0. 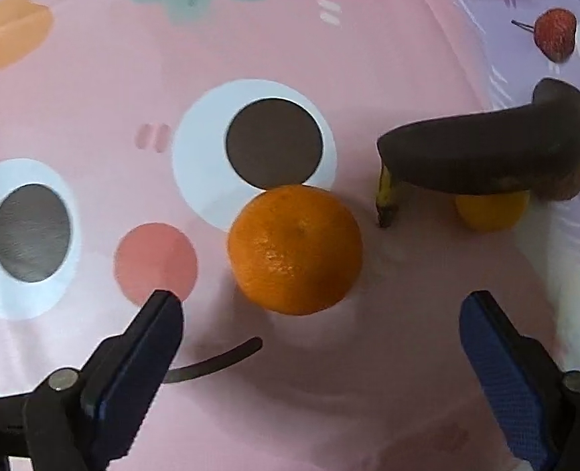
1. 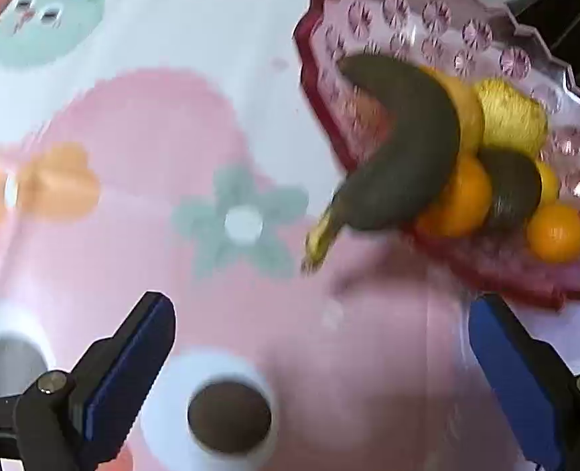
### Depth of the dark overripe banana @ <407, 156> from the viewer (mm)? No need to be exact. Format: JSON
{"answer_mm": 156}

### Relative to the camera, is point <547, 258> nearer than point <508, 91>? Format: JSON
{"answer": true}

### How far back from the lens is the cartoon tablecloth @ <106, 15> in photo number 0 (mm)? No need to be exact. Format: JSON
{"answer_mm": 165}

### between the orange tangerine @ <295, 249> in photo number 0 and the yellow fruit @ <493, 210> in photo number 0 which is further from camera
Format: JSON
{"answer": "yellow fruit"}

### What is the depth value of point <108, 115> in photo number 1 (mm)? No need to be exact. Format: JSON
{"answer_mm": 230}

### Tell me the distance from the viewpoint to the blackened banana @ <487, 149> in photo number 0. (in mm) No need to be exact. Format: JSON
{"answer_mm": 127}

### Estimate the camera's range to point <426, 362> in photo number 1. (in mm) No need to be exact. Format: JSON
{"answer_mm": 224}

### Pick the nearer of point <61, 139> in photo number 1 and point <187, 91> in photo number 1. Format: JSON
{"answer": "point <61, 139> in photo number 1"}

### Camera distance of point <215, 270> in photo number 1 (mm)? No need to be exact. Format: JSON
{"answer_mm": 215}

